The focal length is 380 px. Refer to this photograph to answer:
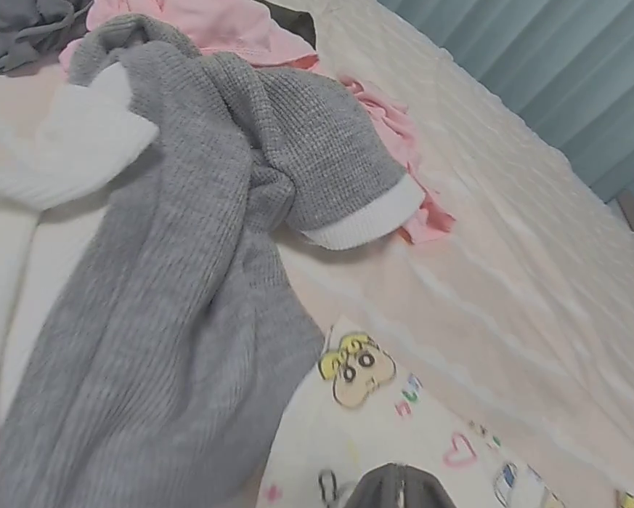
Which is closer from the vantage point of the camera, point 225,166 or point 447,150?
point 225,166

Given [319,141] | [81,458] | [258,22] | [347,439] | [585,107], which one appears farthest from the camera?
[585,107]

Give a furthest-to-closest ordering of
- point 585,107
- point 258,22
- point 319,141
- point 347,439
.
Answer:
point 585,107, point 258,22, point 319,141, point 347,439

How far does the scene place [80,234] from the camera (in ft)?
0.452

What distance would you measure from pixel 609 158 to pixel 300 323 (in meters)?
1.439

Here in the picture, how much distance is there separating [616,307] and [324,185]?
582 mm

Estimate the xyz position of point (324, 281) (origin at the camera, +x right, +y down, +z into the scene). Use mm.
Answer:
(5, 19, 266)

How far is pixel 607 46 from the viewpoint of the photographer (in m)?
0.886

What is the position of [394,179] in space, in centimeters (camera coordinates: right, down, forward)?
(5.3, -5.3, 25.7)

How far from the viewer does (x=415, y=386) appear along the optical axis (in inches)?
8.49

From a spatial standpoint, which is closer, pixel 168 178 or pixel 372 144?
pixel 168 178

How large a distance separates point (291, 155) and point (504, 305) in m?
0.261

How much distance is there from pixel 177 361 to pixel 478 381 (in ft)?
0.750

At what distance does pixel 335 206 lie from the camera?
236 mm

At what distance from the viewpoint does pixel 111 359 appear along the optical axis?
131 mm

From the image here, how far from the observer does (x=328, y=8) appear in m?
0.637

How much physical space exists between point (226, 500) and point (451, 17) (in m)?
1.350

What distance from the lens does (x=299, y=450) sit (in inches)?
6.62

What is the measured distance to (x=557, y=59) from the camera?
3.252 ft

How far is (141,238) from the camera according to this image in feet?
0.495

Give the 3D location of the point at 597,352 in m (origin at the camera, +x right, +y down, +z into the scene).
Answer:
(0.352, 0.125, 0.383)

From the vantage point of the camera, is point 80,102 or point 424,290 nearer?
point 80,102

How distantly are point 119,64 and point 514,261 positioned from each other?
0.415 m
